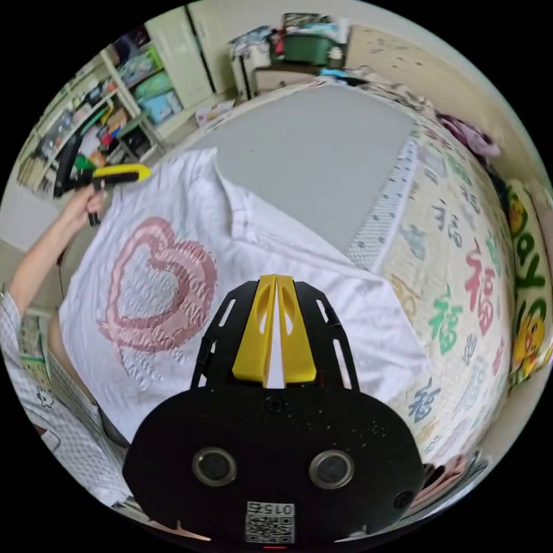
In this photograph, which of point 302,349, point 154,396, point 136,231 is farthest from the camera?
point 136,231

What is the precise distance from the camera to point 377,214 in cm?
25.1

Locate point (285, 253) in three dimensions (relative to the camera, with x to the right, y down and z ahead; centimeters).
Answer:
(1.2, -4.2, 23.6)

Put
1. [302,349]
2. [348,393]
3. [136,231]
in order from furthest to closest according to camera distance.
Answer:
[136,231] → [302,349] → [348,393]

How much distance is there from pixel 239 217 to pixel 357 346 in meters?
0.273

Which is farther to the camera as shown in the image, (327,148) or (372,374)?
(327,148)

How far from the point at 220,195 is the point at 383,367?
0.402 metres

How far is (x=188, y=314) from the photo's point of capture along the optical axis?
0.223 m

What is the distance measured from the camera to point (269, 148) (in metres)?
0.293

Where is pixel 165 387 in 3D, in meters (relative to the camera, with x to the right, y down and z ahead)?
(-0.189, 0.176, 0.199)

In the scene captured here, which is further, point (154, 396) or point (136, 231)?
point (136, 231)

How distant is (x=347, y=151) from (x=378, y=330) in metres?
0.386

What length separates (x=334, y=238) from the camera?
0.242 metres

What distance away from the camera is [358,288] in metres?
0.229

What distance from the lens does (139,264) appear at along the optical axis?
244 mm

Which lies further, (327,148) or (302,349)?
(327,148)

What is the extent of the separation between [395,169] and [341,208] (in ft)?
0.753

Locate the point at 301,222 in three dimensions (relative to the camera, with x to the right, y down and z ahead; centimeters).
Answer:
(3.8, -9.5, 24.7)

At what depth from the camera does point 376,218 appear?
0.819 feet

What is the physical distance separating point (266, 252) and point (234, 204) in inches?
4.16

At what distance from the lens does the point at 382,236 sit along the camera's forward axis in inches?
9.55

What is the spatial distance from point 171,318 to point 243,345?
21.7cm

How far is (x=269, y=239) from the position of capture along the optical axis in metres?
0.241
